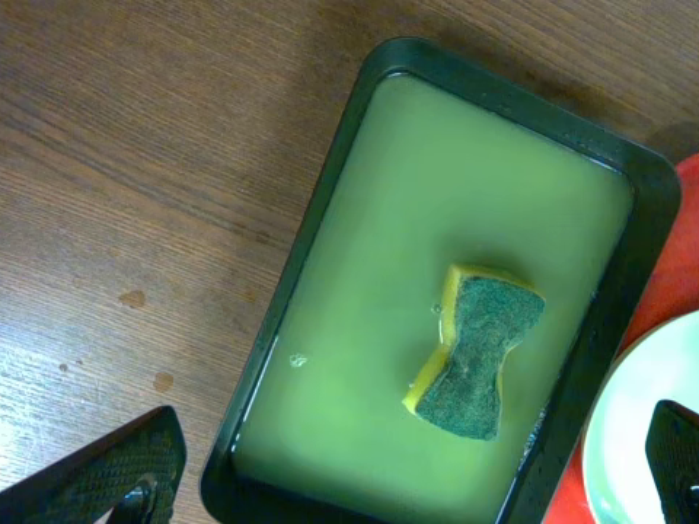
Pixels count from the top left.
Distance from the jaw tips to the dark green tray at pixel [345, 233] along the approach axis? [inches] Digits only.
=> 7.3
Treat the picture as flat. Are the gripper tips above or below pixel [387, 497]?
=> above
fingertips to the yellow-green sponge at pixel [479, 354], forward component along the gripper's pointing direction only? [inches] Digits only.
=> 5.8
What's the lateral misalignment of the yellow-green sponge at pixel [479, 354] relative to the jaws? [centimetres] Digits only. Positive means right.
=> 3.5
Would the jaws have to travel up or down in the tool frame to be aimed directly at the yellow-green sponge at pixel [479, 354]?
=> down
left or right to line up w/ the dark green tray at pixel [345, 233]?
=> left
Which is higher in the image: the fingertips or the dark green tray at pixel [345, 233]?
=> the dark green tray at pixel [345, 233]
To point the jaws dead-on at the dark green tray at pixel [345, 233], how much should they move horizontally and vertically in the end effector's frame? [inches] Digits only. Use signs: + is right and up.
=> -1.7, -1.3
